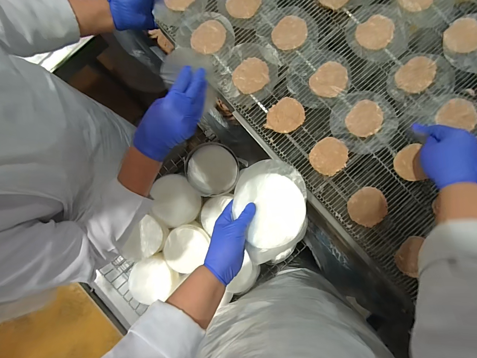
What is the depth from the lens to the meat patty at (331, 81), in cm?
49.4
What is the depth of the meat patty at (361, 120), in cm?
48.4
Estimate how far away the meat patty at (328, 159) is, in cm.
48.3
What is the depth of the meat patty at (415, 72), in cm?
48.4
